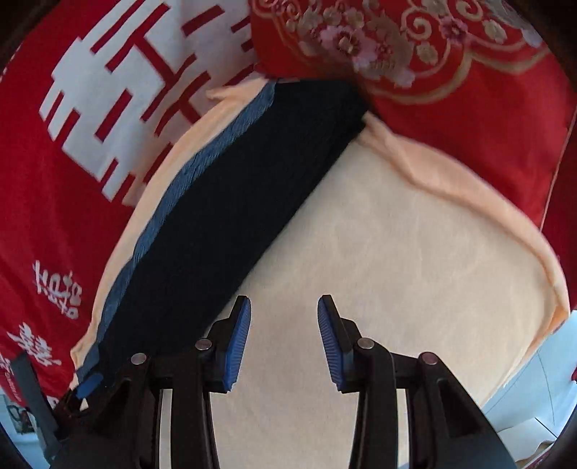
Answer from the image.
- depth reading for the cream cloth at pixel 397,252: 5.5 inches
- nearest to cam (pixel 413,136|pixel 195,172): Pixel 413,136
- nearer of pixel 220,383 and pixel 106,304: Pixel 220,383
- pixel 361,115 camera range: 6.4 inches
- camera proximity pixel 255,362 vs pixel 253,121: Pixel 255,362
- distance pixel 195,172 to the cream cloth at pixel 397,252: 8.7 inches
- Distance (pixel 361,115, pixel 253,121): 4.6 inches
